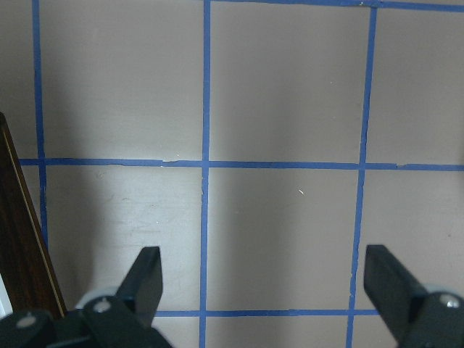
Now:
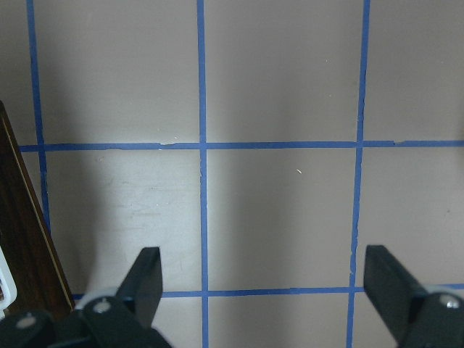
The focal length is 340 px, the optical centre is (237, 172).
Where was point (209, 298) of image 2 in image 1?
[207, 318]
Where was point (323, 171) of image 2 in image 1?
[325, 192]
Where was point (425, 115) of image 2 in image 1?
[428, 139]
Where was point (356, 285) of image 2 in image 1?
[355, 307]
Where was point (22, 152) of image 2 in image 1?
[22, 166]
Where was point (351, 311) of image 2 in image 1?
[350, 334]
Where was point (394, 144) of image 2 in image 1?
[396, 167]
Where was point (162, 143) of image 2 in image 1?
[164, 160]
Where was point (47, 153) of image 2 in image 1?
[47, 167]
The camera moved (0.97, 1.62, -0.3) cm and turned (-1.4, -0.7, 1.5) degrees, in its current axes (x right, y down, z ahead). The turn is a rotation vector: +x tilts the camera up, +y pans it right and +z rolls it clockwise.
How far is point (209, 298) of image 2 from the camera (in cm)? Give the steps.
In image 1: (207, 318)
Lens distortion: small
Without the rotation = (207, 318) rotated by (1.4, 0.7, -1.5) degrees = (215, 309)
Parallax in y = 309 - 298 = 11 px
Pixels from centre = 309 - 172 = 137 px
Depth = (focal length * move down - pixels from centre * move ahead) / parallax = (340 * 1.62 - 137 * (-0.3)) / 11 = (550.8 - (-41.1)) / 11 = 591.9 / 11 = 53.8 cm
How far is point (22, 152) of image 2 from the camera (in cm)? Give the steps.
In image 1: (22, 166)
Lens distortion: small
Without the rotation = (22, 166) rotated by (1.4, 0.7, -1.5) degrees = (27, 163)
Parallax in y = 163 - 152 = 11 px
Pixels from centre = 163 - 172 = -9 px
Depth = (focal length * move down - pixels from centre * move ahead) / parallax = (340 * 1.62 - (-9) * (-0.3)) / 11 = (550.8 - 2.7) / 11 = 548.1 / 11 = 49.8 cm
